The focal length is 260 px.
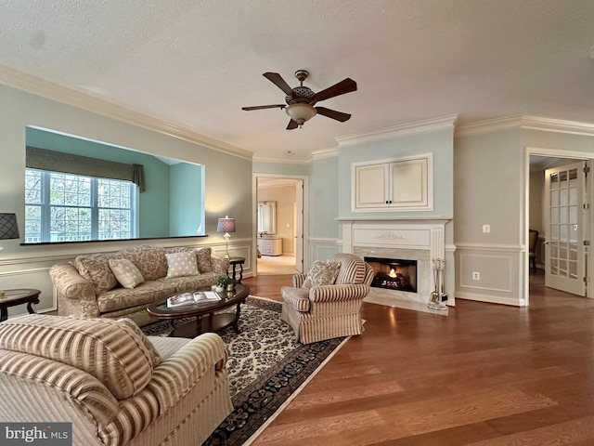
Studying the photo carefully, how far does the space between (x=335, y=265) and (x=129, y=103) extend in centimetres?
342

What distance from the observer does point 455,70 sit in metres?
2.69

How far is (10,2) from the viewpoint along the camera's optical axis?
74.5 inches

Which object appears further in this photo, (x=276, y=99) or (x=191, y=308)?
(x=276, y=99)

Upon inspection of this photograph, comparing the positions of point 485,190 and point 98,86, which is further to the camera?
point 485,190

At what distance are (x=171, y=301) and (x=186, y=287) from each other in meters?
0.75

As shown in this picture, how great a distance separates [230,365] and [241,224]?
3689mm

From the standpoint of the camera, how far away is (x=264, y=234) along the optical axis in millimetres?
10156

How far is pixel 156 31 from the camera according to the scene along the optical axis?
2168 millimetres

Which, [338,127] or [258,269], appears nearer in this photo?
[338,127]

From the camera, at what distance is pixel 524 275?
395 cm

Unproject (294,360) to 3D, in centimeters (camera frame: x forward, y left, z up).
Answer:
(240, 2, -124)

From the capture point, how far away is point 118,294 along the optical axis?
2889 mm

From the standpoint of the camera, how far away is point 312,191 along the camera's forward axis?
6.16 meters

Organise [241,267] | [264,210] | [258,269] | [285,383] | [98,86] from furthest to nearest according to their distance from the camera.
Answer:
[264,210] → [258,269] → [241,267] → [98,86] → [285,383]

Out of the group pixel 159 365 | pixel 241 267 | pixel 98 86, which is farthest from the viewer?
pixel 241 267

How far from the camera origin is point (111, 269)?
318 cm

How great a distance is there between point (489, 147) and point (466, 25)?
8.86ft

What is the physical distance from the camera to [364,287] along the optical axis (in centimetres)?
284

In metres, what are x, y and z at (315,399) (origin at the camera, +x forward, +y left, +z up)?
(1.87, -0.13, -1.24)

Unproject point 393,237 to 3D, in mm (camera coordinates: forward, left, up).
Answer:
(4348, -1577, -236)

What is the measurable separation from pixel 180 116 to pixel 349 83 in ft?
9.26

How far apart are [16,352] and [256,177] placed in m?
5.32
